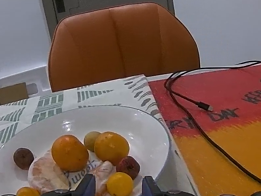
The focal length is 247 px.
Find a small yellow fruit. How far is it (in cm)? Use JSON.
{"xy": [119, 184], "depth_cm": 22.4}
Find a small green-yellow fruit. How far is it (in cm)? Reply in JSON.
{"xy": [91, 140], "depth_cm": 29.4}
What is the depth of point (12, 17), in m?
1.52
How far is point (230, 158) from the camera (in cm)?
25.6
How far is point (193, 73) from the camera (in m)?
0.53
